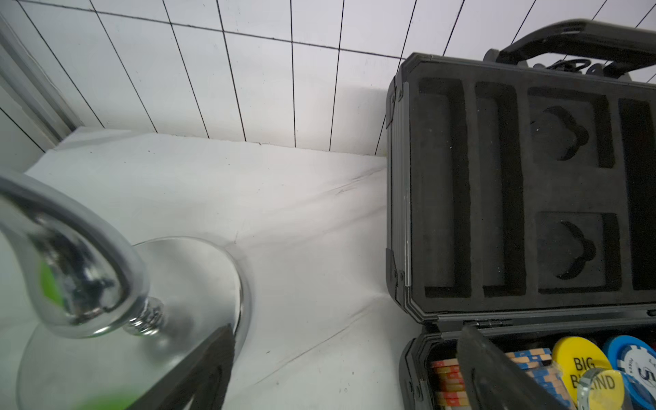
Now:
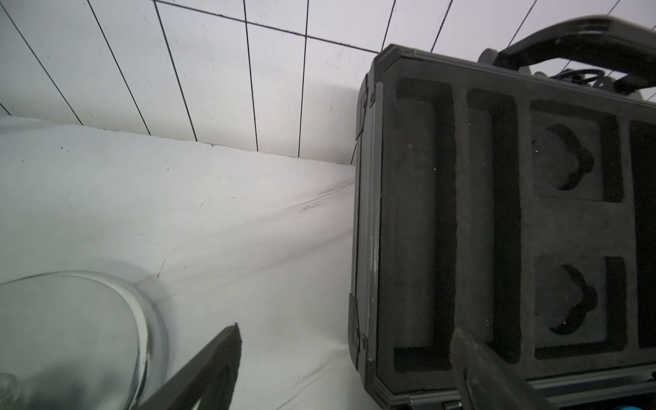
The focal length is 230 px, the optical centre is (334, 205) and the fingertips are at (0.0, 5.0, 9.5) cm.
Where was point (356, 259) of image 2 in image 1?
[391, 220]
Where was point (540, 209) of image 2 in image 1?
[539, 174]
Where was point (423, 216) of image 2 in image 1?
[443, 185]
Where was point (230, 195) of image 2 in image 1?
[279, 183]
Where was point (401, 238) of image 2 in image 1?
[426, 202]
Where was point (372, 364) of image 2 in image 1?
[408, 290]
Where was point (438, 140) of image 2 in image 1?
[453, 125]
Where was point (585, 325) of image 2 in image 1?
[584, 272]
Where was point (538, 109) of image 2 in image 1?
[536, 95]
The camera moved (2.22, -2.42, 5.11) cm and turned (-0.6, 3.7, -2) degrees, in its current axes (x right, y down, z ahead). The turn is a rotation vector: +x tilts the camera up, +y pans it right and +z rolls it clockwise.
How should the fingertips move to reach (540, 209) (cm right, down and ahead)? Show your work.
Match in image 1: (539, 174)
Lens distortion: small, but non-square pixels can throw off triangulation
Estimated depth ≈ 16.6 cm
Right of the camera = (x - centre x) · depth / focal length = (540 - 334) · 16.6 / 230 = 14.9 cm
Down from the camera = (y - centre y) · depth / focal length = (209 - 205) · 16.6 / 230 = 0.3 cm
Offset = (right, down, depth) - fingertips = (14.9, 0.3, 16.6) - (0.0, 5.0, 9.5) = (14.9, -4.7, 7.1) cm
Between the fingers? no
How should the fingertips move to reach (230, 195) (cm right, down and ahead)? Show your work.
Match in image 1: (279, 183)
Lens distortion: small
Without the rotation = (279, 183) rotated by (0.6, -3.7, 2) degrees = (264, 178)
Parallax in x = 264 - 230 = 34 px
Pixels from centre = 264 - 334 = -70 px
Depth = (focal length · move right - pixels from centre · move ahead) / parallax = (230 · 2.22 - (-70) · 5.11) / 34 = (510.6 - (-357.7)) / 34 = 868.3 / 34 = 25.5 cm
Right of the camera ≈ -11.7 cm
Down from the camera ≈ -1.0 cm
Offset = (right, down, depth) - fingertips = (-11.7, -1.0, 25.5) - (0.0, 5.0, 9.5) = (-11.7, -6.0, 16.0) cm
Between the fingers? no
